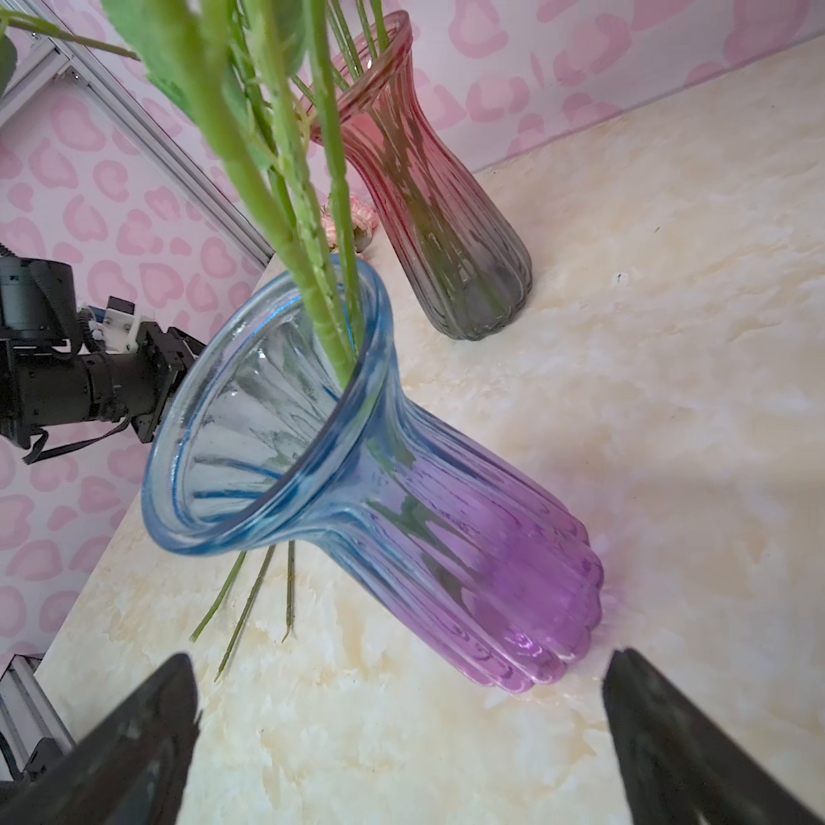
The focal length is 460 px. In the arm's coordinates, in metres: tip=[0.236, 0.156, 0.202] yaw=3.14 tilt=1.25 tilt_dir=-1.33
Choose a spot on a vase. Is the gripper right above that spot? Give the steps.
Vase: pixel (510, 611)
Spot straight below the gripper: (632, 760)
Error right in the picture ≈ -0.017 m
Error up in the picture ≈ 0.046 m
Picture right, in the arm's axes = (cos(yaw), sin(yaw)) = (cos(3.14), sin(3.14)) = (-1.000, 0.002)
Picture up, in the arm's axes = (-sin(yaw), cos(yaw)) = (-0.002, -1.000)
Move = error right · picture right + error up · picture up = -0.017 · (-1.000, 0.002) + 0.046 · (-0.002, -1.000) = (0.017, -0.046) m
Goal = tip + move = (0.236, 0.156) + (0.017, -0.046) = (0.253, 0.110) m
Distance to move = √(0.017² + (-0.046)²) = 0.049 m
Lined up (within 0.02 m)? 0.049 ≥ 0.02, so no
